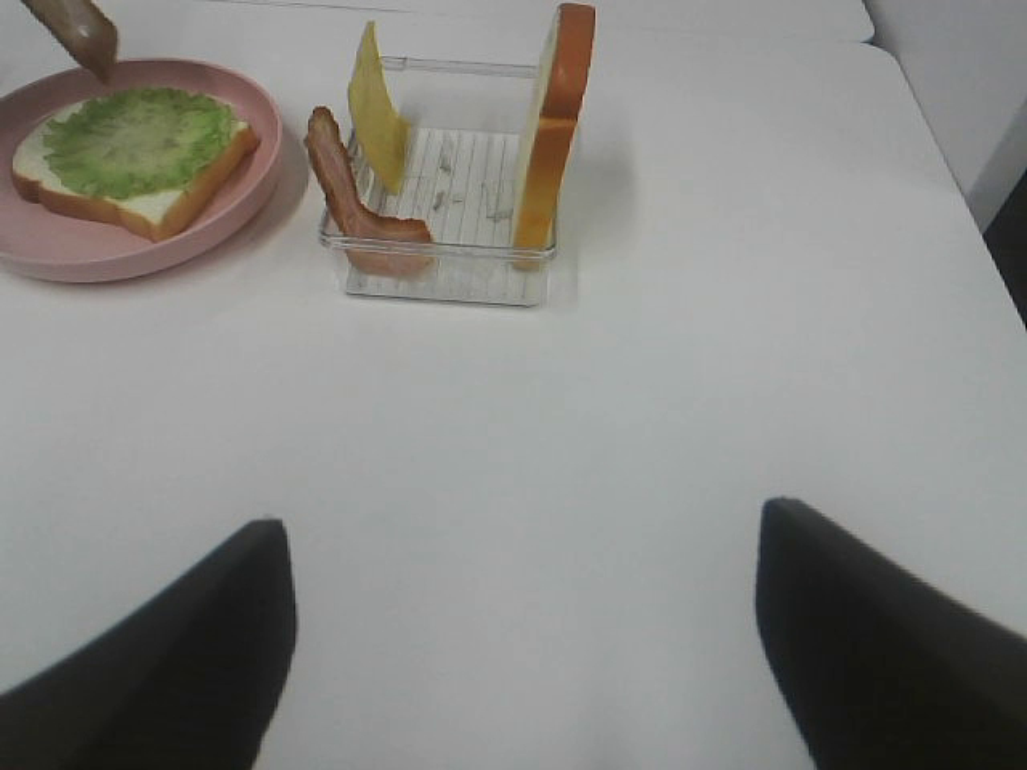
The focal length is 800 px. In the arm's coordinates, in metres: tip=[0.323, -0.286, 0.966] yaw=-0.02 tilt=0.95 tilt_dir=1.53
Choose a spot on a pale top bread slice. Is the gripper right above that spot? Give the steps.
Pale top bread slice: at (562, 79)
Spot straight below the gripper: (481, 768)
Gap right in the image ≈ 0.035 m
Gap up in the image ≈ 0.303 m
Image right, in the arm's axes = (cos(yaw), sin(yaw)) = (cos(-0.02), sin(-0.02)) = (1.000, -0.020)
Image up, in the arm's axes = (-sin(yaw), cos(yaw)) = (0.020, 1.000)
Move = gap right * image right + gap up * image up = 0.035 * (1.000, -0.020) + 0.303 * (0.020, 1.000) = (0.041, 0.302) m
Target = tip + move = (0.323, -0.286) + (0.041, 0.302) = (0.364, 0.016) m
Distance to move = sqrt(0.041^2 + 0.302^2) = 0.305 m
Lined up (within 0.02 m)? 0.305 >= 0.02, so no
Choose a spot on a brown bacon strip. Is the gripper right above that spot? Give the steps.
Brown bacon strip: at (329, 159)
Spot straight below the gripper: (481, 768)
Gap right in the image ≈ -0.088 m
Gap up in the image ≈ 0.294 m
Image right, in the arm's axes = (cos(yaw), sin(yaw)) = (cos(-0.02), sin(-0.02)) = (1.000, -0.020)
Image up, in the arm's axes = (-sin(yaw), cos(yaw)) = (0.020, 1.000)
Move = gap right * image right + gap up * image up = -0.088 * (1.000, -0.020) + 0.294 * (0.020, 1.000) = (-0.082, 0.296) m
Target = tip + move = (0.323, -0.286) + (-0.082, 0.296) = (0.241, 0.010) m
Distance to move = sqrt((-0.082)^2 + 0.296^2) = 0.307 m
Lined up (within 0.02 m)? 0.307 >= 0.02, so no
